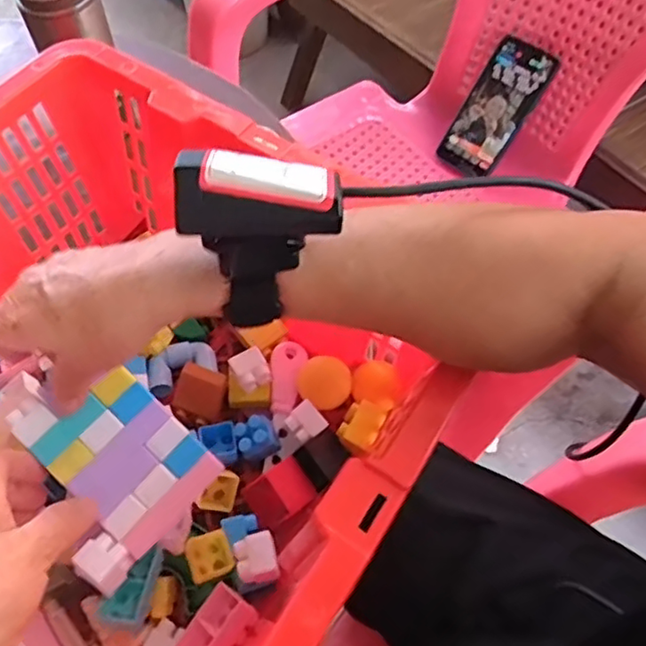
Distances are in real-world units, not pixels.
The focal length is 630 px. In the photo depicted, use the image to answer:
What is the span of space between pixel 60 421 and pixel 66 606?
0.116 metres

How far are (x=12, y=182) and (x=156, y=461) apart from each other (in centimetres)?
22.3

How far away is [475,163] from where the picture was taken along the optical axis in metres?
0.804

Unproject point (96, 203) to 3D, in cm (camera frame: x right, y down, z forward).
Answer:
(-18.4, -9.6, 49.2)

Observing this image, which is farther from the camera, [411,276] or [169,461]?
[169,461]

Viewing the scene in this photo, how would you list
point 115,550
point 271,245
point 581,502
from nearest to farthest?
point 271,245 → point 115,550 → point 581,502

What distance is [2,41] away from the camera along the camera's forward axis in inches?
25.29

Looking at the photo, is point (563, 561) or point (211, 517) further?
point (563, 561)

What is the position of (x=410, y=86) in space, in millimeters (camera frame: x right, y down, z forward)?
(137, -381, 1012)

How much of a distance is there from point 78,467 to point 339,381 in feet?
0.592

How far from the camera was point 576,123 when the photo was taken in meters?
0.757

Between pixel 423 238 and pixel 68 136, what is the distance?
11.75 inches

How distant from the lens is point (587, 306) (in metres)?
0.275

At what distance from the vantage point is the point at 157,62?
659 mm

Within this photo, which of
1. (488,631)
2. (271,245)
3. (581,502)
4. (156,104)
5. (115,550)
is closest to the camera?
(271,245)

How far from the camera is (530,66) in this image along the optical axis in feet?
2.454

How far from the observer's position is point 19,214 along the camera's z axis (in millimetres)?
437

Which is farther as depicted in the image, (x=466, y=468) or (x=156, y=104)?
(x=466, y=468)

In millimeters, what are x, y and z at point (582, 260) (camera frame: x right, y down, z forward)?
(110, -27, 278)

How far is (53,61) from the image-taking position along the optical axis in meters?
0.408

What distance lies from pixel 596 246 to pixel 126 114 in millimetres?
319

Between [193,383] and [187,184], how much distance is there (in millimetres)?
216

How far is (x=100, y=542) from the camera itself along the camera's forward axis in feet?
1.139
